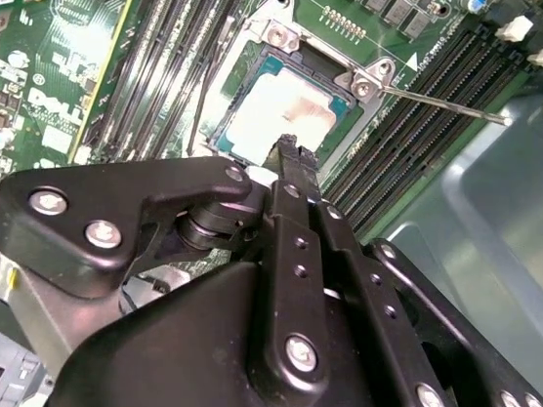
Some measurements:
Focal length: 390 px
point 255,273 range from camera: 8.6 cm.
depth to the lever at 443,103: 14.3 cm.
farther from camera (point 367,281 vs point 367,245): Point 367,245.
